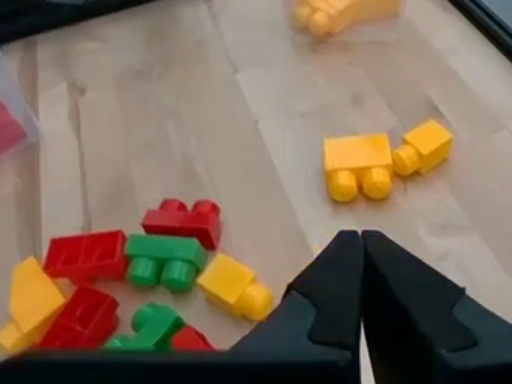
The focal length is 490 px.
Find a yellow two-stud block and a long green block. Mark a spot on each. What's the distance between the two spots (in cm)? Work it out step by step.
Yellow two-stud block: pixel (37, 300), depth ~ 39.2 cm
Long green block: pixel (168, 257), depth ~ 40.7 cm
Gap across the image ~ 10.7 cm
Depth gap = 40.7 - 39.2 = 1.5 cm
Total distance = sqrt(gap across the image**2 + depth gap**2) = sqrt(10.7**2 + 1.5**2) = 10.8 cm
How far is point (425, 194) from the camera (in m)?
0.46
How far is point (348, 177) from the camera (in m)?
0.45
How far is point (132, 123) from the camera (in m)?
0.56
